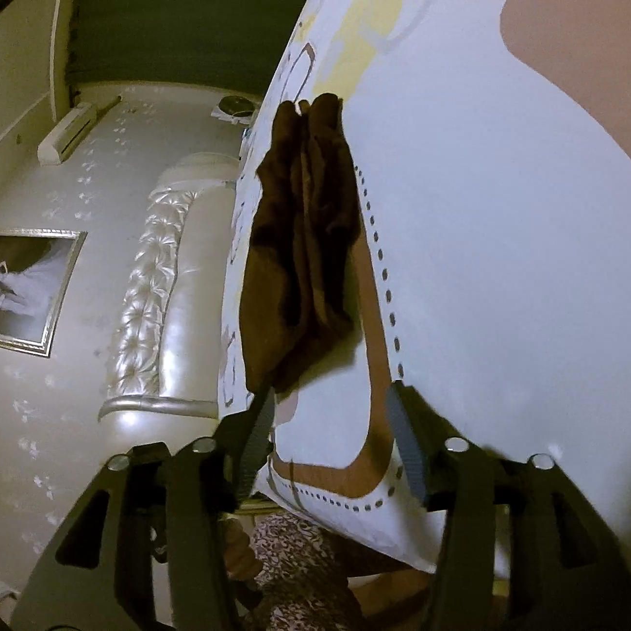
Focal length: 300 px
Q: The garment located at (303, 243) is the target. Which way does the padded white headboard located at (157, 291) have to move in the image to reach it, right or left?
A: right
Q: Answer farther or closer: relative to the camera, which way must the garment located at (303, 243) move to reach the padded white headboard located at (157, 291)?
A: farther
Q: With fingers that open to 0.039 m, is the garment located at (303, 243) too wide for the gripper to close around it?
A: yes
